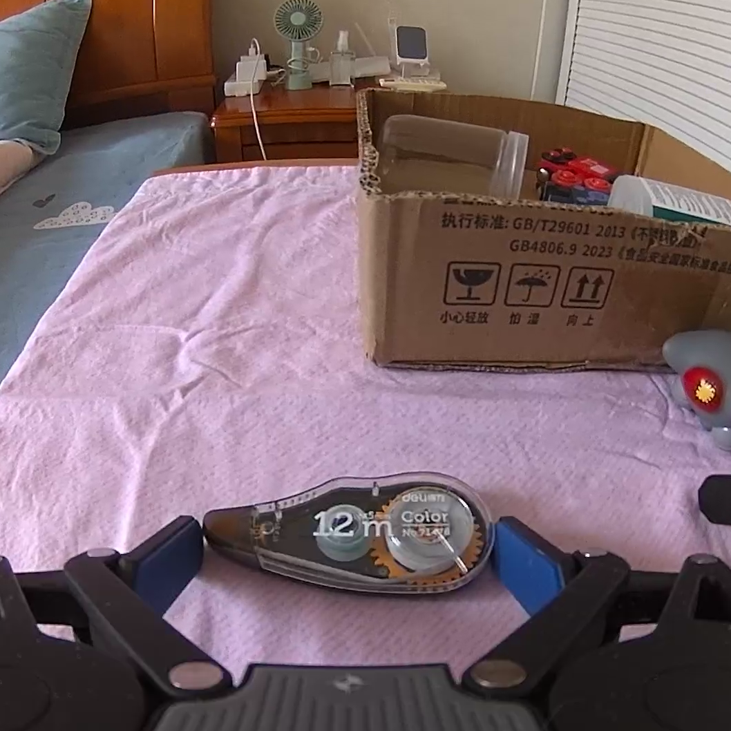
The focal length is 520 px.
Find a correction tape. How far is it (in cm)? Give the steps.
Pixel: (401, 531)
Edge pixels: (210, 545), (491, 528)
Size in pixels = sqrt((491 - 210)^2 + (545 - 528)^2) = 282 px
Actual size ≈ 8.0 cm
Distance from the camera = focal length * actual size / size in pixels = 520 * 8.0 / 282 = 14.8 cm
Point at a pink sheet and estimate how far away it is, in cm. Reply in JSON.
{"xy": [197, 369], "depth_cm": 21.2}
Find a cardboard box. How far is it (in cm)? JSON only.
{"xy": [585, 285], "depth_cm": 18.3}
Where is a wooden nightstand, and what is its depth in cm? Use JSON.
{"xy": [312, 123], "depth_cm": 80.5}
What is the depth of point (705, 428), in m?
0.19
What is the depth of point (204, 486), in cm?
17.3
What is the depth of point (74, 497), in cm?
16.7
